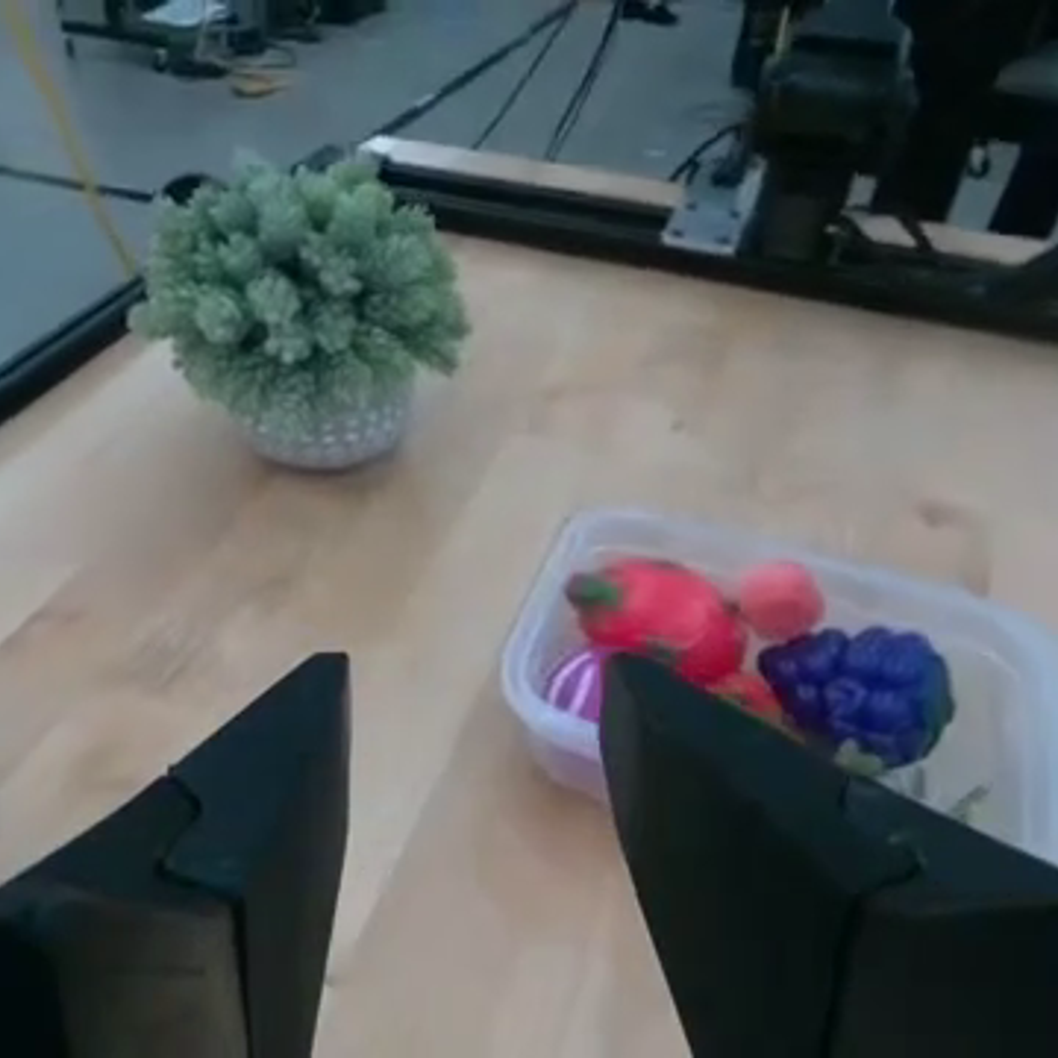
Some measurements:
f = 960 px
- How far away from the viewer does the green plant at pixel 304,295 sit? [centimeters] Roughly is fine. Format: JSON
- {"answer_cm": 41}
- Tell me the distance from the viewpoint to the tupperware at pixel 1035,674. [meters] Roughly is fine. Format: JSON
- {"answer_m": 0.31}
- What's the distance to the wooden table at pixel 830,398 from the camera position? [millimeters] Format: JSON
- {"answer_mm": 542}
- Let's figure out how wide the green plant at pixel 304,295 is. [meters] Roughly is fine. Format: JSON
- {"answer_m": 0.13}
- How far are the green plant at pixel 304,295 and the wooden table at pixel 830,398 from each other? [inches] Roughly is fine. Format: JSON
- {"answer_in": 13}
